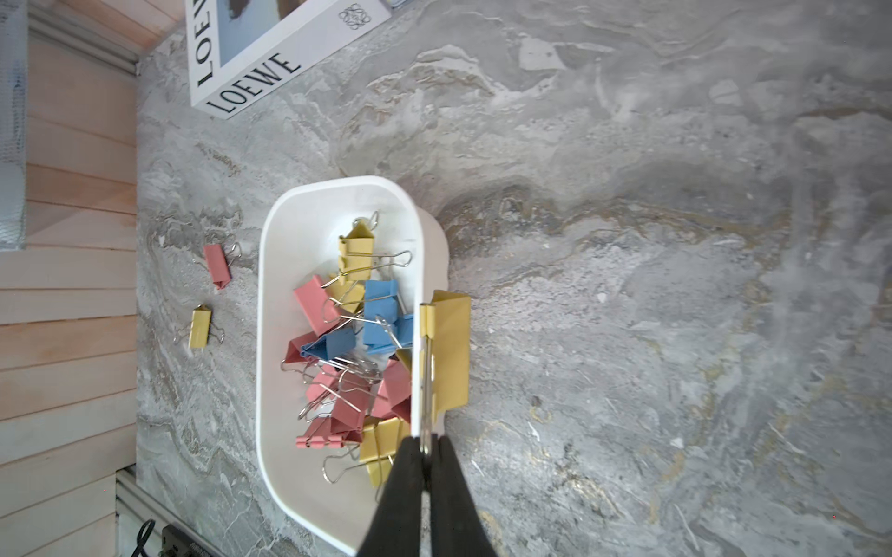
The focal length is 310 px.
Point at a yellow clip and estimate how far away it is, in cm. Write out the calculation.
Location: (200, 329)
Opposite edges: (197, 348), (203, 305)
Span in pixels = sqrt((203 - 197)^2 + (348 - 305)^2) = 43 px
Actual span ≈ 5.6 cm
Depth = focal length * actual span / span in pixels = 310 * 5.6 / 43 = 40.4 cm
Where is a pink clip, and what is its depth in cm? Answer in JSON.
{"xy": [218, 268], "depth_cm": 40.3}
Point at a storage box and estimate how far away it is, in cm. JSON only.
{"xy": [255, 41], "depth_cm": 32.0}
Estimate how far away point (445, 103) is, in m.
0.26
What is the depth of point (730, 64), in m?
0.17
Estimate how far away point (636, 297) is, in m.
0.19
